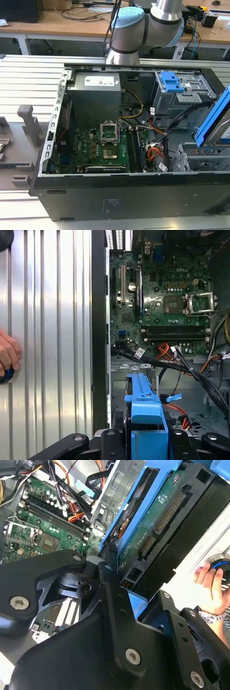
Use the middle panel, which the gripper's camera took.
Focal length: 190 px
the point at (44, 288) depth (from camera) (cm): 47.2
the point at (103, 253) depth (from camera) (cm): 29.0
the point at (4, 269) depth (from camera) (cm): 47.9
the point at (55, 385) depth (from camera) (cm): 46.5
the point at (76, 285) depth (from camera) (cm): 47.0
